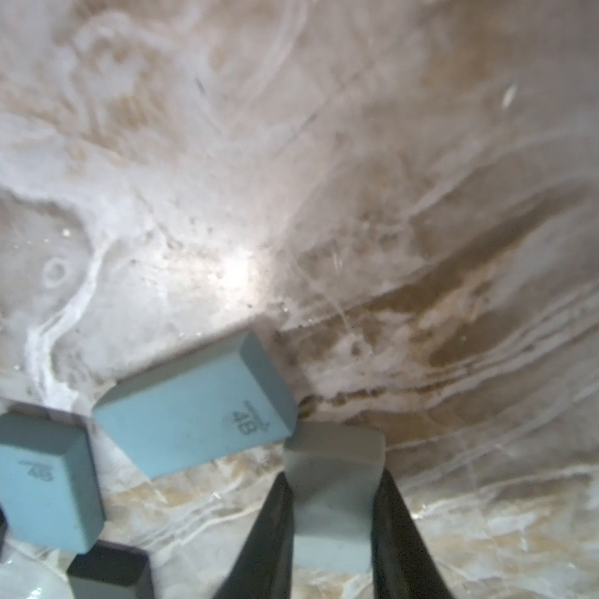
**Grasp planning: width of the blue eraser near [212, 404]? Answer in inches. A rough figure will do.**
1 inch, roughly.

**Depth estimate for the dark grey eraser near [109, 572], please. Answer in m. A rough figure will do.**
Estimated at 0.12 meters.

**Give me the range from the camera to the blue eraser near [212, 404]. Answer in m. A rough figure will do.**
0.08 meters or so.

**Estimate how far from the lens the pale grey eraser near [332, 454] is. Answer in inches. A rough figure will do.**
It's about 3 inches away.

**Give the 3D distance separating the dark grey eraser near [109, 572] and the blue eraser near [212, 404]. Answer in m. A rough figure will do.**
0.09 meters

